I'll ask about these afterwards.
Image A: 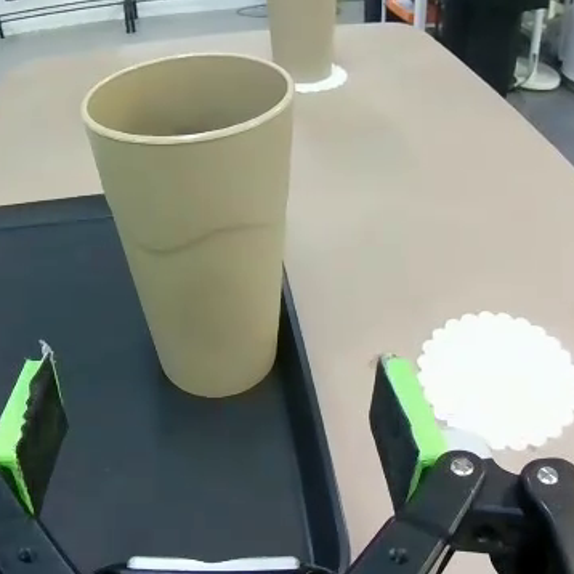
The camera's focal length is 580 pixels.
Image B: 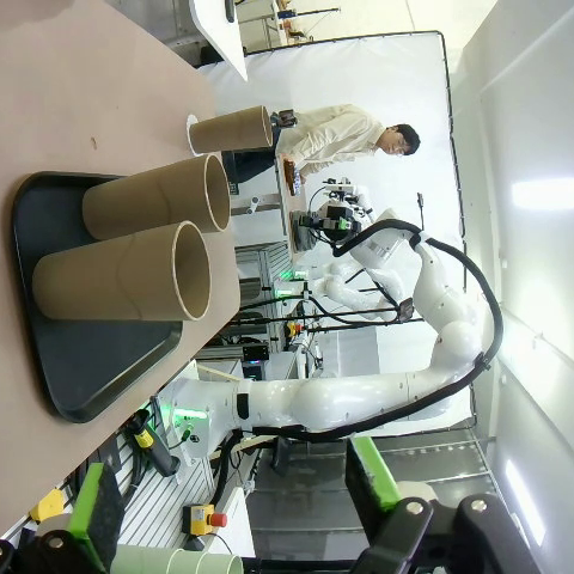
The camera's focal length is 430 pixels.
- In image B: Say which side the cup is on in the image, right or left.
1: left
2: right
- 1
